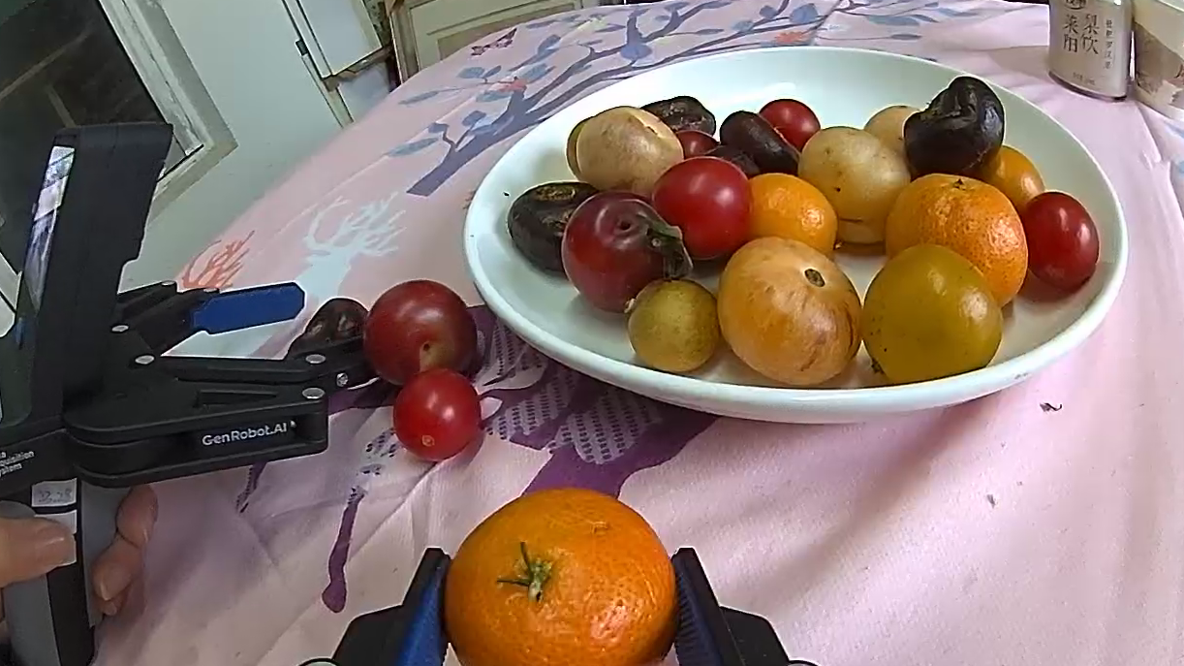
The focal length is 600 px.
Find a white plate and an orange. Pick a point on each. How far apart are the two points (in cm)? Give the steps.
White plate: pixel (841, 82), depth ≈ 25.2 cm
Orange: pixel (561, 594), depth ≈ 10.0 cm
Gap across the image ≈ 25.0 cm
Depth gap = 25.2 − 10.0 = 15.2 cm
Total distance = √(gap across the image² + depth gap²) = √(25.0² + 15.2²) = 29.3 cm
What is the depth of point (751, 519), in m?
0.148
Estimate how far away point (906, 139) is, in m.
0.163
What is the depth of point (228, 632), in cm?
17.1
